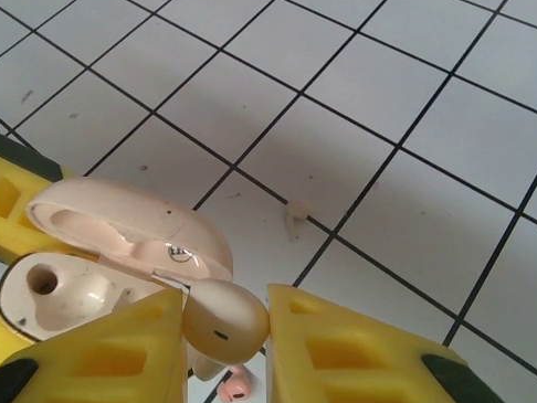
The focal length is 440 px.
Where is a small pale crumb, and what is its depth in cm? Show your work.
Pixel: (298, 209)
Edge pixels: (288, 235), (299, 202)
Apparent size = sqrt((299 - 288)**2 + (235 - 202)**2) = 35 px
Physical size ~ 2.8 cm
Depth = focal length * physical size / apparent size = 440 * 2.8 / 35 = 35.2 cm
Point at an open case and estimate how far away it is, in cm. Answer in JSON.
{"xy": [66, 293], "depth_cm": 10.9}
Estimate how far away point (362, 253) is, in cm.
32.6
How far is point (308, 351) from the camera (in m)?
0.067
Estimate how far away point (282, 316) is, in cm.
7.5
